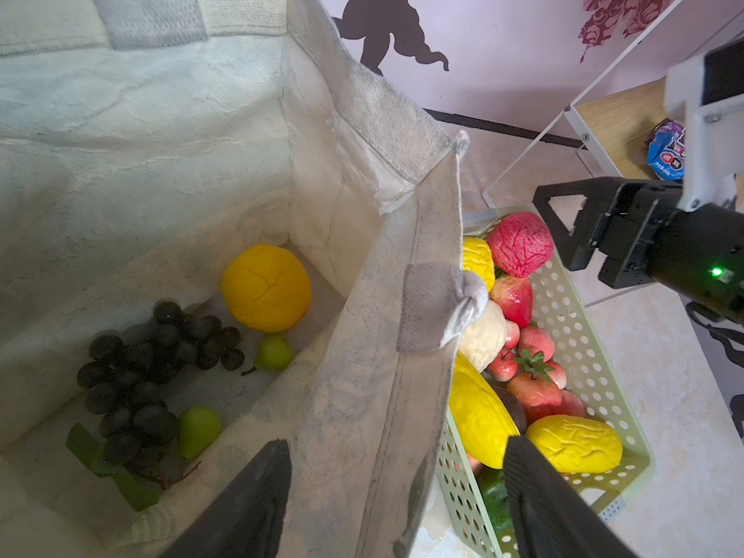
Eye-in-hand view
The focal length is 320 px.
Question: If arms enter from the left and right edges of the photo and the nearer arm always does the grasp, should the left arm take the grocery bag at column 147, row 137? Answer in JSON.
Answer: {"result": "yes"}

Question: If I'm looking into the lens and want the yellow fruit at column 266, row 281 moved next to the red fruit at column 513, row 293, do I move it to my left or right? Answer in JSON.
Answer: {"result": "left"}

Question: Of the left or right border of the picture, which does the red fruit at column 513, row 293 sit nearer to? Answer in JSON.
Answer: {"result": "right"}

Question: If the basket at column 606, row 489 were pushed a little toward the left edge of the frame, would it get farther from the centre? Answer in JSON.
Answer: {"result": "no"}

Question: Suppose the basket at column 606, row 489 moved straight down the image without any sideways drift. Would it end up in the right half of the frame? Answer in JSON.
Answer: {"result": "yes"}

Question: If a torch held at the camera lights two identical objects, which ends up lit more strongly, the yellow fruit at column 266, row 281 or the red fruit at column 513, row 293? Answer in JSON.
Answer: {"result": "the yellow fruit"}

